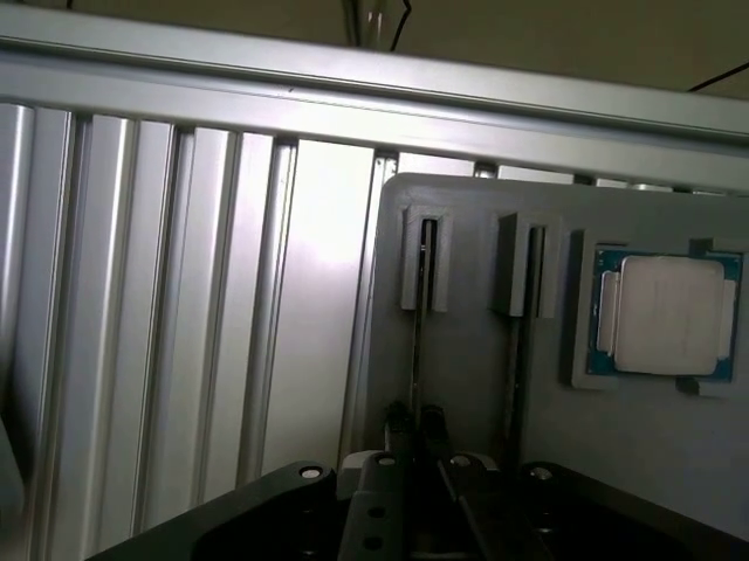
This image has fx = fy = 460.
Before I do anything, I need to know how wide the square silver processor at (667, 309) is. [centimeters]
About 4.9 centimeters.
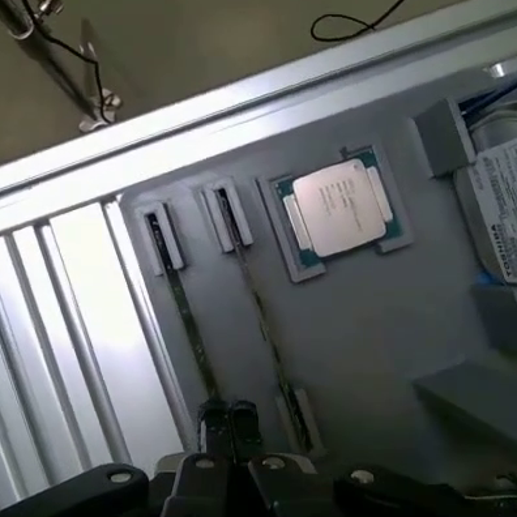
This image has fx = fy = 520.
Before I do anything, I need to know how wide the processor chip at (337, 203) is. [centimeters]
About 4.2 centimeters.
